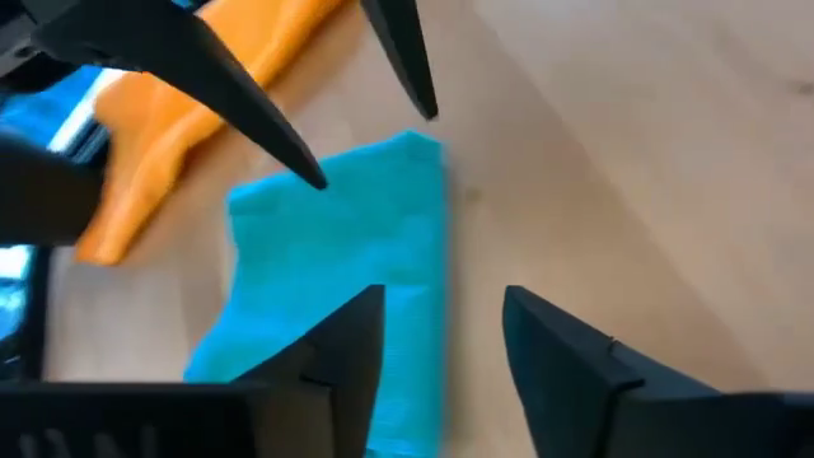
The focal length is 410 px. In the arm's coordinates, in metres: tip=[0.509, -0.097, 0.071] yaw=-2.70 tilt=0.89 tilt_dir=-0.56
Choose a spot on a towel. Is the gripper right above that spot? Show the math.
Towel: pixel (344, 255)
Where the gripper would land: (535, 331)
Gap right in the picture ≈ -0.099 m
Gap up in the picture ≈ 0.049 m
Picture right, in the arm's axes = (cos(yaw), sin(yaw)) = (cos(-2.70), sin(-2.70)) = (-0.904, -0.427)
Picture up, in the arm's axes = (-sin(yaw), cos(yaw)) = (0.427, -0.904)
Move = gap right * picture right + gap up * picture up = -0.099 * (-0.904, -0.427) + 0.049 * (0.427, -0.904) = (0.110, -0.002) m
New position = tip + move = (0.509, -0.097) + (0.110, -0.002) = (0.619, -0.099) m
Distance to move = sqrt(0.110^2 + (-0.002)^2) = 0.110 m
Lined up (within 0.02 m)? 0.110 >= 0.02, so no
